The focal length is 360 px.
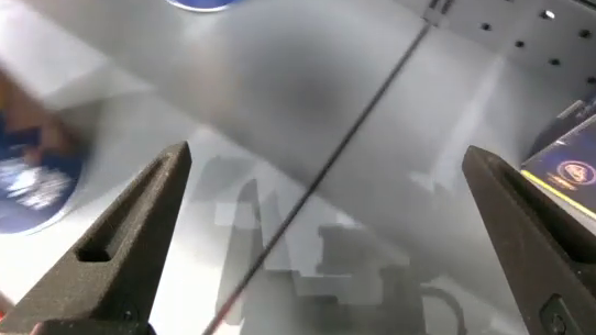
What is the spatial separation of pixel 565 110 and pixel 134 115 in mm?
257

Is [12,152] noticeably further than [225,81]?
No

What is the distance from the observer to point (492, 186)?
10.1 centimetres

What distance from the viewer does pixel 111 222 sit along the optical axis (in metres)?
0.083

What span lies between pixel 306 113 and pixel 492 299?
0.142 meters

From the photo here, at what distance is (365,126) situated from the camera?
0.216 m

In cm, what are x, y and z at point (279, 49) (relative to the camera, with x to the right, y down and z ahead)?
(-1.2, -7.8, 23.8)

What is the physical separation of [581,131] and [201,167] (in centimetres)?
19.4

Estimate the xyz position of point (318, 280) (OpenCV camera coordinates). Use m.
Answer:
(0.010, 0.057, 0.180)

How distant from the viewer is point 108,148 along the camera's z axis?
0.207m

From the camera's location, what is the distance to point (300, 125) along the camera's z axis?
0.215 meters

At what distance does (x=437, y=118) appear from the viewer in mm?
220

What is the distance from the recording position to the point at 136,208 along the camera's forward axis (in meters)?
0.089

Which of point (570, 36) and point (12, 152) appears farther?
point (570, 36)

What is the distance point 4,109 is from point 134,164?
0.246 ft

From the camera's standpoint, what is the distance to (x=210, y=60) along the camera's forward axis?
234 mm

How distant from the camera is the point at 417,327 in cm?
17.3

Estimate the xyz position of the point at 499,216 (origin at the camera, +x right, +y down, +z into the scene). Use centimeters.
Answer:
(5.6, 1.4, 9.8)

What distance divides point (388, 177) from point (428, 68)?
86mm

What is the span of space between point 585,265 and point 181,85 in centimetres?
21.6
